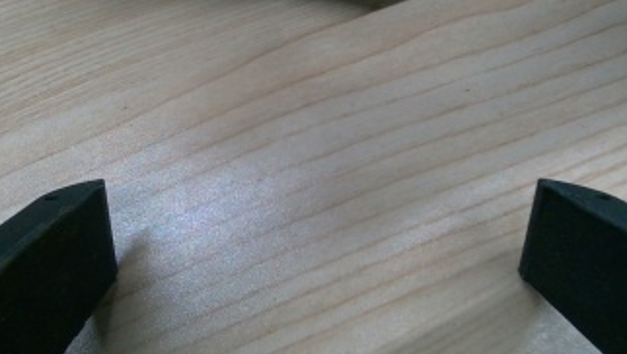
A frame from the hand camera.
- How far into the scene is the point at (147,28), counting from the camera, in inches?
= 4
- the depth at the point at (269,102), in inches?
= 4
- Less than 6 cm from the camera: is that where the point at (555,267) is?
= Nope.
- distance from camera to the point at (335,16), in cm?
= 11
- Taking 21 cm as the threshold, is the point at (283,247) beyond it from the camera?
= Nope.
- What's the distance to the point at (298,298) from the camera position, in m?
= 0.08
